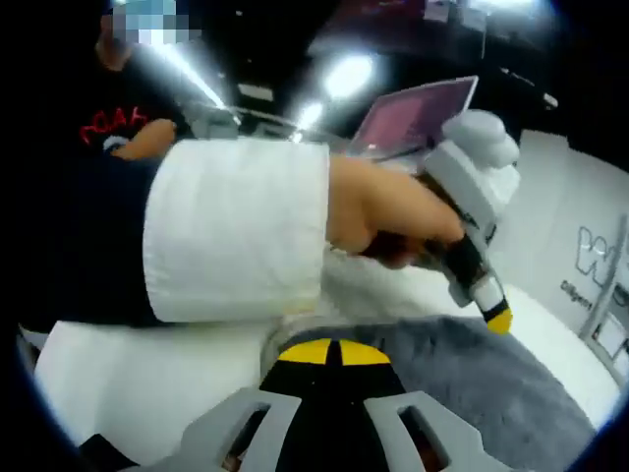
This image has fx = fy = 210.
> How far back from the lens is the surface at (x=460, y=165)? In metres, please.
roughly 0.106 metres
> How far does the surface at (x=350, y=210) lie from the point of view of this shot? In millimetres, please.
roughly 119 millimetres
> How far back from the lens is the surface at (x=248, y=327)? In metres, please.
roughly 0.122 metres
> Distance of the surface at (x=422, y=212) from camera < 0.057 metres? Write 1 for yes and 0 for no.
0
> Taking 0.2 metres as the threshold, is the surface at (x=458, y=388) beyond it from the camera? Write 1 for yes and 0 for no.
0
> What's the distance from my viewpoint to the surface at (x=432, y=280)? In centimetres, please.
roughly 33.7 centimetres
